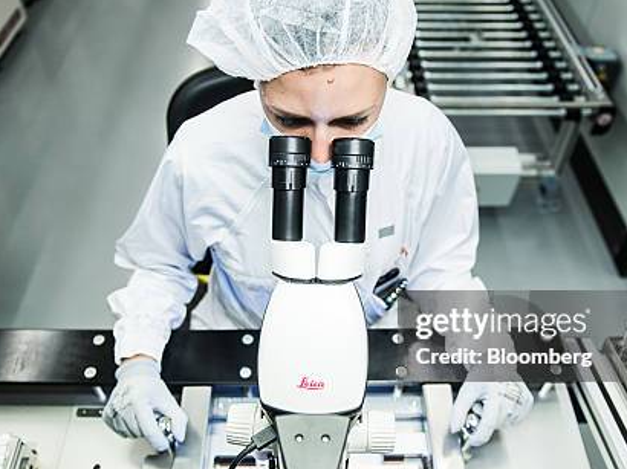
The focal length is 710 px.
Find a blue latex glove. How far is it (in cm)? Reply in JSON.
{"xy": [142, 405], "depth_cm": 84.7}
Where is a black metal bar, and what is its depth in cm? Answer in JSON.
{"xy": [97, 358], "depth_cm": 94.8}
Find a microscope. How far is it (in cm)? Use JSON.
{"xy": [311, 368], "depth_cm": 63.0}
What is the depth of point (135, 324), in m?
0.952
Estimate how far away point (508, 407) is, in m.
0.883
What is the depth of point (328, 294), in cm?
65.9
